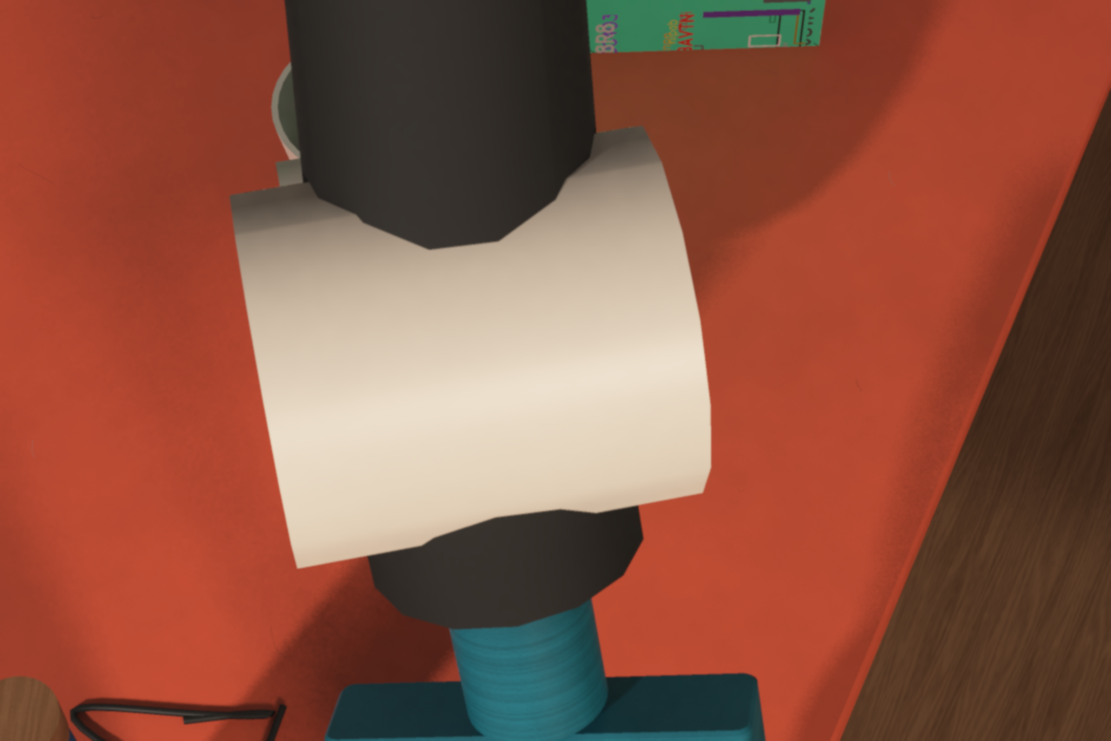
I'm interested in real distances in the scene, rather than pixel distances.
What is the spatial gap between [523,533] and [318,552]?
0.186 feet

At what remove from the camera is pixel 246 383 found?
109.9cm

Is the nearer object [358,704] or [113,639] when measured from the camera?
[358,704]

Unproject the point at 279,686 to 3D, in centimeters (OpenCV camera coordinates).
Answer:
(-12.2, 14.0, 101.4)

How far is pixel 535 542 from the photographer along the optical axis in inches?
25.13

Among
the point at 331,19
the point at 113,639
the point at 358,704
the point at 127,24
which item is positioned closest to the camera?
the point at 331,19

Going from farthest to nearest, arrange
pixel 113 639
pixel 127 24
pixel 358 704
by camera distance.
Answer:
pixel 127 24 → pixel 113 639 → pixel 358 704

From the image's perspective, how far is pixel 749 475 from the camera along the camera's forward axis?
3.509ft

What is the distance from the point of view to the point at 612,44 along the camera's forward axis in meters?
1.200

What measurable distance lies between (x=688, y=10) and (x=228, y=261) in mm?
268

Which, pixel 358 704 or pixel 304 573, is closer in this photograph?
pixel 358 704

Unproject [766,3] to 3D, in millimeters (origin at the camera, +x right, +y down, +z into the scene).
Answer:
(108, -188, 1178)

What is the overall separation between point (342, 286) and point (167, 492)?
19.39 inches

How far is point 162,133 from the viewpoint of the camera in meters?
1.180

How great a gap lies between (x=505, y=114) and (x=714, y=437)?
498 millimetres

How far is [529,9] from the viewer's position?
0.600 m

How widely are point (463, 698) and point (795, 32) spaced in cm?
57.1

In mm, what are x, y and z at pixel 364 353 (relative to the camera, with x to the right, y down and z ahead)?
(-49, -4, 595)

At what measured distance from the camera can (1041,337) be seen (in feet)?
6.179

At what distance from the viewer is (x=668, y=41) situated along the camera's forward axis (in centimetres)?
120.0

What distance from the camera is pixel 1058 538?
5.852 ft

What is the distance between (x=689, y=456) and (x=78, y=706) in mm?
471
